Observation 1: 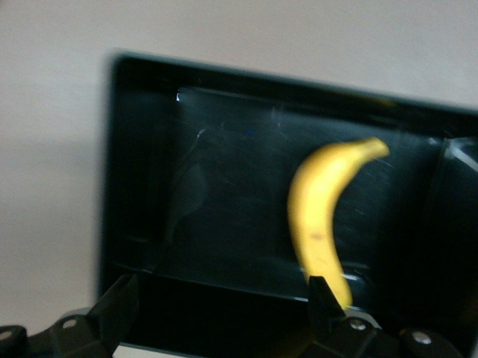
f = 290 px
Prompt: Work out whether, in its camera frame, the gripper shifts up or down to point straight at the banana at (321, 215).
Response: Up.

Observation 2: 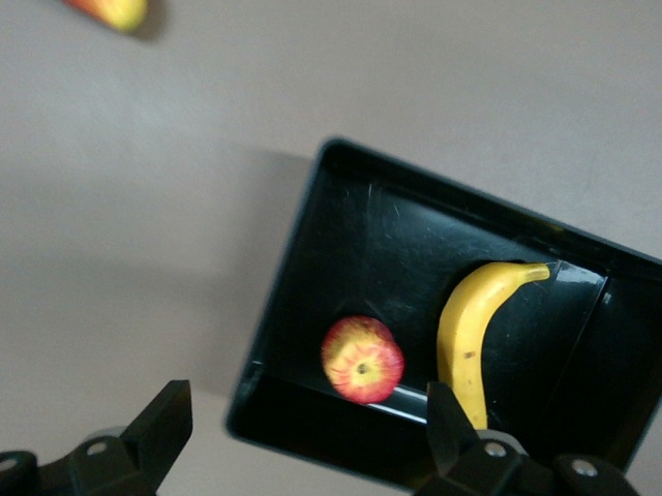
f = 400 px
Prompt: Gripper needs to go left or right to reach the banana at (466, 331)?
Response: Right.

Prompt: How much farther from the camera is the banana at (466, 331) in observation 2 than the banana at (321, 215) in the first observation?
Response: 0.082 m.

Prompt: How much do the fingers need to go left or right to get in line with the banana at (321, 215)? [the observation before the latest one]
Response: Right 0.088 m.

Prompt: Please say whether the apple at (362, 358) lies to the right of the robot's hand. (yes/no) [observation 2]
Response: Yes.

